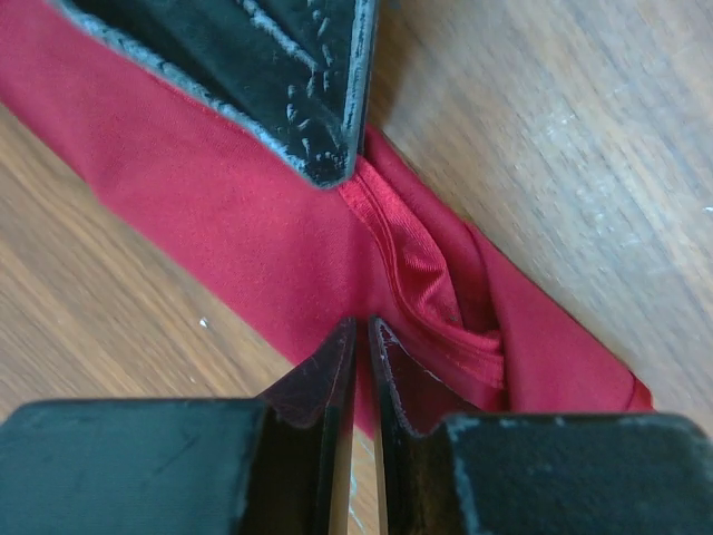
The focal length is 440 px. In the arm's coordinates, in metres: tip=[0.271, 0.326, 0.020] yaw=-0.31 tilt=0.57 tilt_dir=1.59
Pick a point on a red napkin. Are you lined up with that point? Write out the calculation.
Red napkin: at (301, 256)
Going straight down, the gripper lands at: (361, 327)
Gap right in the image ~ -0.021 m
Gap up in the image ~ 0.023 m
Image right, in the arm's axes = (cos(yaw), sin(yaw)) = (cos(-0.31), sin(-0.31)) = (0.952, -0.305)
Image up, in the arm's axes = (-sin(yaw), cos(yaw)) = (0.305, 0.952)
Move = gap right * image right + gap up * image up = -0.021 * (0.952, -0.305) + 0.023 * (0.305, 0.952) = (-0.013, 0.028) m
New position = tip + move = (0.271, 0.326) + (-0.013, 0.028) = (0.258, 0.354) m
Length of the move = sqrt((-0.013)**2 + 0.028**2) = 0.031 m
Lined up (within 0.02 m)? 0.031 >= 0.02, so no
